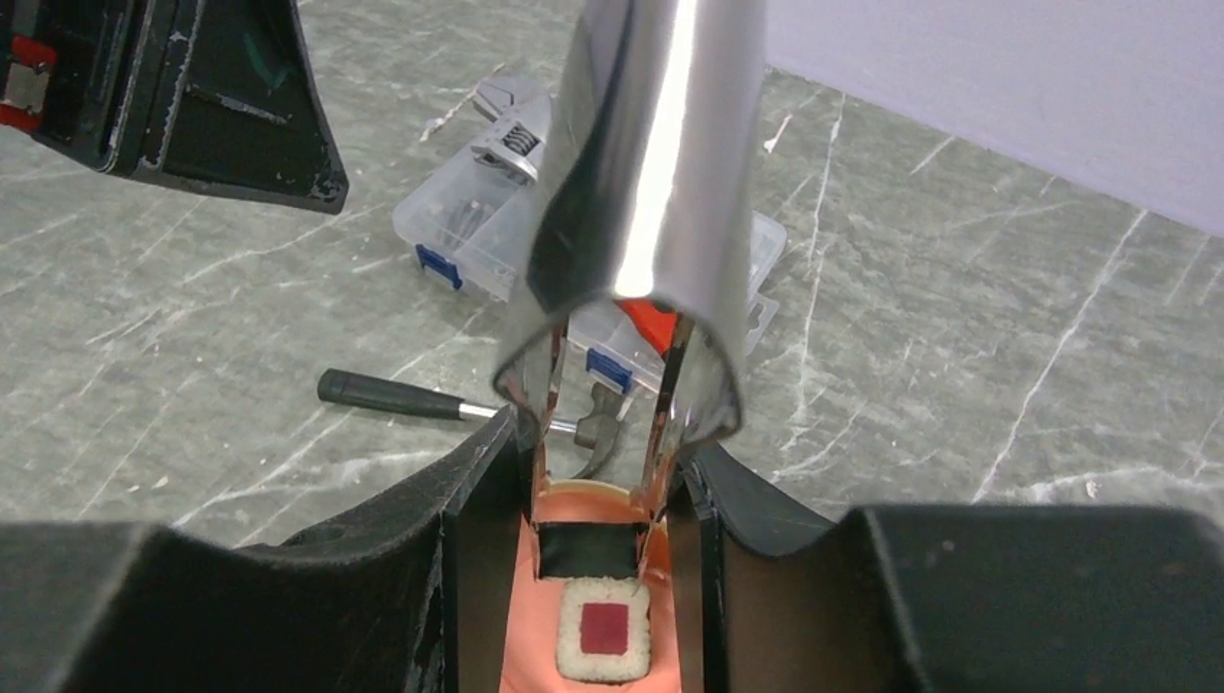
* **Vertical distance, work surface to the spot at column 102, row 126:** 0.226 m
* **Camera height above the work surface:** 0.331 m
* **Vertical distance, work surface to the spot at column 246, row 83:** 0.214 m
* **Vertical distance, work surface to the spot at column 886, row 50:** 0.040 m
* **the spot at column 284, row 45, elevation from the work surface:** 0.216 m
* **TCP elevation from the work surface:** 0.192 m
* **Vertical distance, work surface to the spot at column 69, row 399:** 0.000 m
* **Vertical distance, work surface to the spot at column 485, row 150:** 0.056 m
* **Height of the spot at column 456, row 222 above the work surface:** 0.042 m
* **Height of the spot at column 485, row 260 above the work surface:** 0.042 m
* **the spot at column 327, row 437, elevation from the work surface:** 0.000 m
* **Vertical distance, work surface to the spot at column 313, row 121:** 0.192 m
